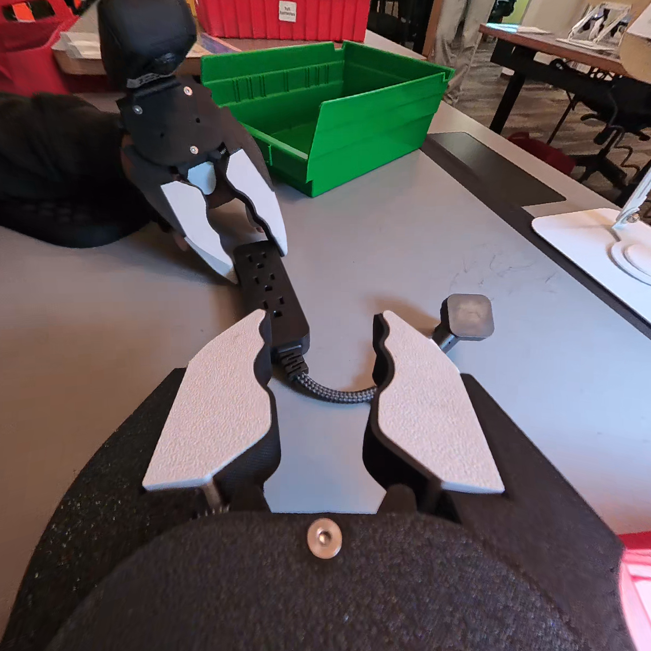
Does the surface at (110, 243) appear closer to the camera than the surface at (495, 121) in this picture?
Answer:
yes
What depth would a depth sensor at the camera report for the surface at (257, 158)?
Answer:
257 mm
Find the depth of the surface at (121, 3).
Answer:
145 mm
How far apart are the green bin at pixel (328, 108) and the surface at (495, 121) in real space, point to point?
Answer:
2489 mm
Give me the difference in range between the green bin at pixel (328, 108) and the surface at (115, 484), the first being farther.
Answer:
240 mm
